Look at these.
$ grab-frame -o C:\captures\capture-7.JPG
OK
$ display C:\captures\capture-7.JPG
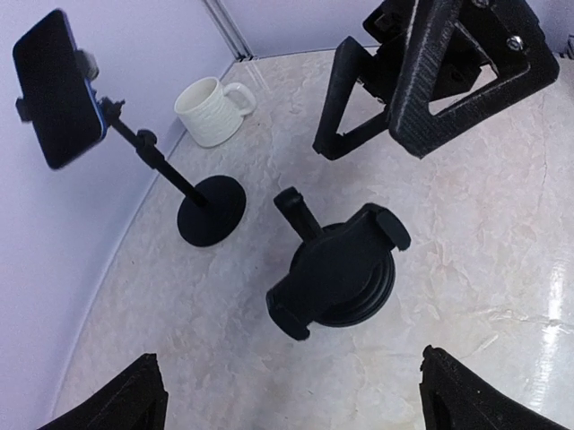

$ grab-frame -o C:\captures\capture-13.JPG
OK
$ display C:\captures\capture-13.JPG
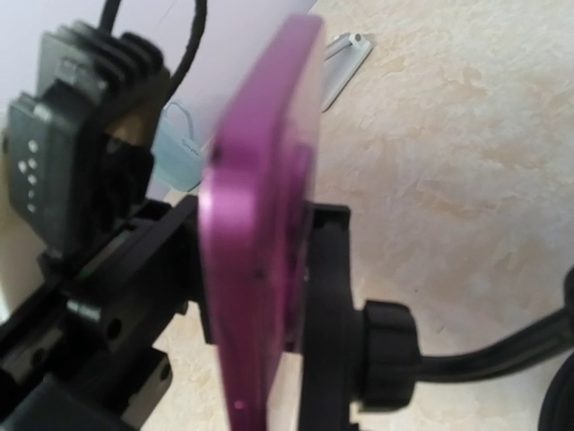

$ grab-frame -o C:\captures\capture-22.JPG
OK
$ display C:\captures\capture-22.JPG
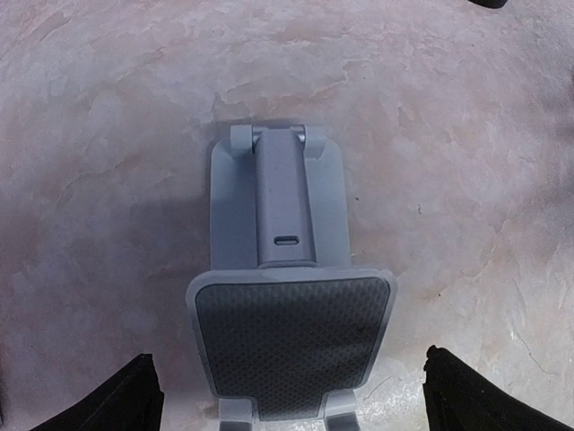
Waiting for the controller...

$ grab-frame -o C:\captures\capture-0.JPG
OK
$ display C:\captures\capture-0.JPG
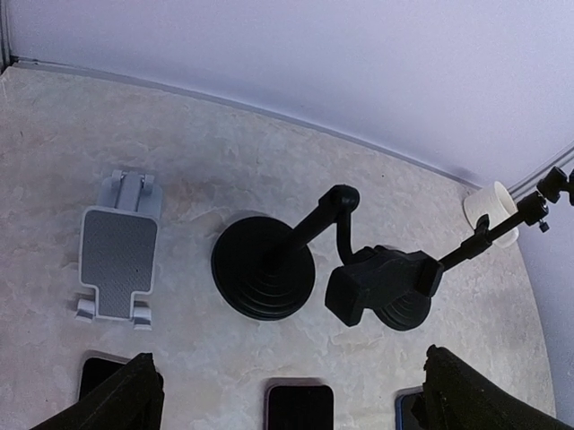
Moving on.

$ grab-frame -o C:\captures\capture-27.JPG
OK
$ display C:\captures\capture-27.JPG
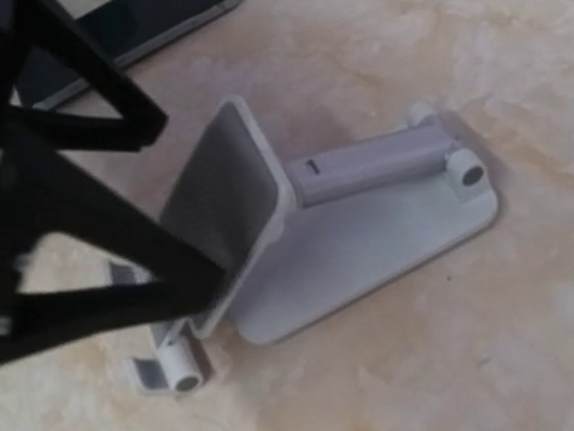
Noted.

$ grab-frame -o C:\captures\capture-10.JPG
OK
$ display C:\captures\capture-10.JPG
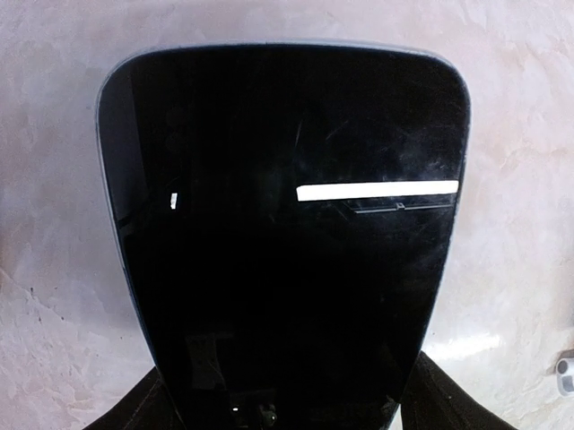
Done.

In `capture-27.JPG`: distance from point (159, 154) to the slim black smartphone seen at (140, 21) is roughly 12cm
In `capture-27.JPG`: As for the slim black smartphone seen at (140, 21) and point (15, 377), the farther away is the slim black smartphone seen at (140, 21).
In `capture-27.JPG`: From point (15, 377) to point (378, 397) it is 16cm.
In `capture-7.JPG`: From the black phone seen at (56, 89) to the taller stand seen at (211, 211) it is 26cm.
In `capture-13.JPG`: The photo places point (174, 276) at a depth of 16cm.
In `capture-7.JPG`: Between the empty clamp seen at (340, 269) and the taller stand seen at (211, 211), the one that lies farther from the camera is the taller stand.
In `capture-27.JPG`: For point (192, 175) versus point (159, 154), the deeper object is point (159, 154).
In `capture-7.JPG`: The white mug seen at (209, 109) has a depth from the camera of 47cm.
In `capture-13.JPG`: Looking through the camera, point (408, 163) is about 37cm away.
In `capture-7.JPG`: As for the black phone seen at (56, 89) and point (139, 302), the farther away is point (139, 302).
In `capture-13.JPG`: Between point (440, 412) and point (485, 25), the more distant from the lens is point (485, 25).
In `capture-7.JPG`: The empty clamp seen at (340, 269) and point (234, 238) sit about 27cm from each other.
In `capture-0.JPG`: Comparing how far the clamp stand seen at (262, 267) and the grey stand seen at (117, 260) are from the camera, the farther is the clamp stand.
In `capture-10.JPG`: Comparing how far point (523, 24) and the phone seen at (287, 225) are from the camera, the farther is point (523, 24).
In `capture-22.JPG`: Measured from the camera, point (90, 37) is 17cm away.
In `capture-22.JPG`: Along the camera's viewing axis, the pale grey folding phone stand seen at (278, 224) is 12cm out.
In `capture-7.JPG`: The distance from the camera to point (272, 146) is 47cm.
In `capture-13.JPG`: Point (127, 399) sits 15cm from the camera.
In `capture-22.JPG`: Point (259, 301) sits 9cm from the camera.
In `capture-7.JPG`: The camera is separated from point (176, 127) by 61cm.
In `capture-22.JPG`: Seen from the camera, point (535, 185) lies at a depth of 18cm.
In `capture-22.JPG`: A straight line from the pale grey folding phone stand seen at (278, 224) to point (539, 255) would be 19cm long.
